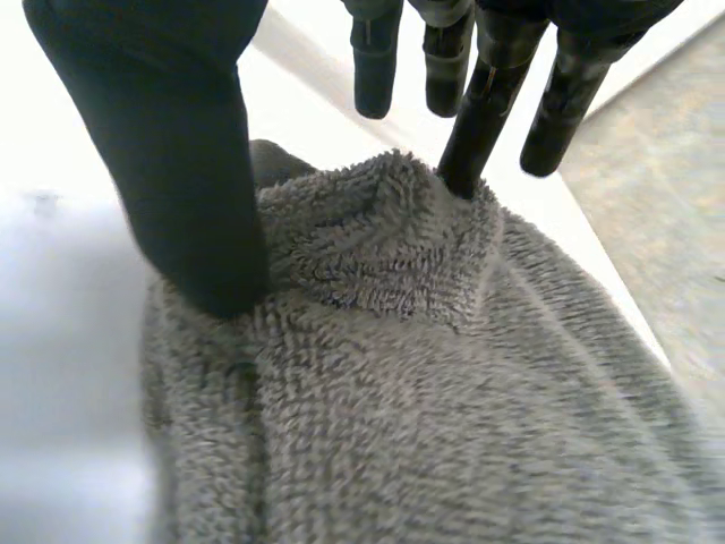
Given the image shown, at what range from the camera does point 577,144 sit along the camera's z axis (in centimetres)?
78.3

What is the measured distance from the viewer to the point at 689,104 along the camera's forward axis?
658 mm

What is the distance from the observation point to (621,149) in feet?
2.359

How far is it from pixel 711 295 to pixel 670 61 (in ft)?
1.292

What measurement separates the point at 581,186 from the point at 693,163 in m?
0.159

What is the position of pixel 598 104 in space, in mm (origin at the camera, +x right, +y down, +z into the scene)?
(409, -279, 755)

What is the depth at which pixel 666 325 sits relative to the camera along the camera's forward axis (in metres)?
0.585

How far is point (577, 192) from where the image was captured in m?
0.752

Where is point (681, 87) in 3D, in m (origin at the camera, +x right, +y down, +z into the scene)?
(0.495, -0.277, 0.678)

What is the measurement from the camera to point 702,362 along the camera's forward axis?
544mm

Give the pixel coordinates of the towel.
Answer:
[398, 398]

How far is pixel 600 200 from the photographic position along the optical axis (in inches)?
28.23

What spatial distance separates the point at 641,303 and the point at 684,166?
21.0 centimetres

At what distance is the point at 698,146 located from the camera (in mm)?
629

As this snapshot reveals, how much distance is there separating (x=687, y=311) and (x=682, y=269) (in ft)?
0.193
